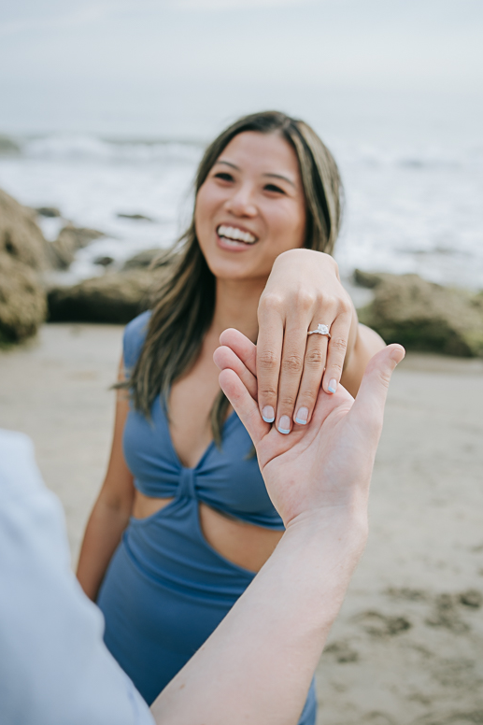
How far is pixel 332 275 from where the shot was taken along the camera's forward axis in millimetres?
1816

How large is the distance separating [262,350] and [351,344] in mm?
610

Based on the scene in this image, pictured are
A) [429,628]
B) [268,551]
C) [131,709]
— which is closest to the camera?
[131,709]

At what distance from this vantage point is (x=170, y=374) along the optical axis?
2.34 metres

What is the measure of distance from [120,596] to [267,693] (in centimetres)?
149

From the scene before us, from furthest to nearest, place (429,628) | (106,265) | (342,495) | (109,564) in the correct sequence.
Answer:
(106,265), (429,628), (109,564), (342,495)

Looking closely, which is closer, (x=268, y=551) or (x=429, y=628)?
(x=268, y=551)

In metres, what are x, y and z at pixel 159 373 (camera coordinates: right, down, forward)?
(-0.28, 0.04, 2.36)

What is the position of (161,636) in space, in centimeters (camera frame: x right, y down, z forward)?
(-24, 83, 211)

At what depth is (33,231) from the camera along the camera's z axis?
10365 mm

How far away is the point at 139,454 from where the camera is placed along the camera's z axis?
2219 mm

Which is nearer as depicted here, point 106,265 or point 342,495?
point 342,495

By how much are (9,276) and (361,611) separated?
632cm

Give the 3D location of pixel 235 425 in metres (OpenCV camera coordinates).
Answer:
(-0.02, 0.19, 2.08)

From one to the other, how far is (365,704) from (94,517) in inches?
69.2

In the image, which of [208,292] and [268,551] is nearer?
[268,551]

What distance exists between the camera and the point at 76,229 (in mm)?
16090

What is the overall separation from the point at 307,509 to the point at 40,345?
26.7 feet

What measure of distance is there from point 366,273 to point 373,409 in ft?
39.0

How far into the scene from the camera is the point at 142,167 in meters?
28.5

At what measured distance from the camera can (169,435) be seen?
219cm

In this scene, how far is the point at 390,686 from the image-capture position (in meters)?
3.44

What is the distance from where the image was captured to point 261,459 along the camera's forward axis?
1.31m
